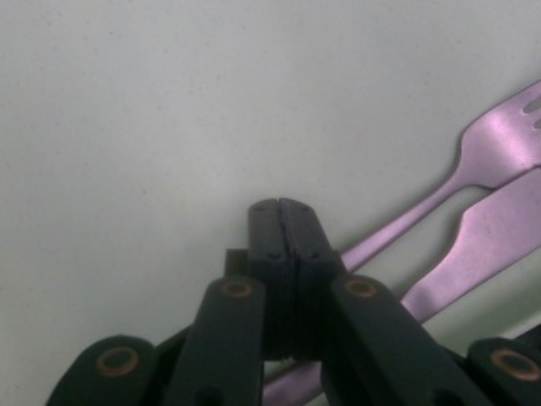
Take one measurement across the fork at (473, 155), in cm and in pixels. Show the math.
True size ≈ 1.9 cm
Endpoints: (462, 135), (491, 188)
Size in pixels = √((491 - 462)² + (188 - 135)²) = 60 px
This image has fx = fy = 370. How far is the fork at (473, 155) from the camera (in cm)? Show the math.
Distance = focal length · true size / size in pixels = 370 · 1.9 / 60 = 11.7 cm
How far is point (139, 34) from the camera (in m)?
0.115
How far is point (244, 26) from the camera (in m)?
0.115
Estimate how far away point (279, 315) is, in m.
0.075
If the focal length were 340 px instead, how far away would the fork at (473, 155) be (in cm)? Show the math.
Distance = focal length · true size / size in pixels = 340 · 1.9 / 60 = 10.8 cm
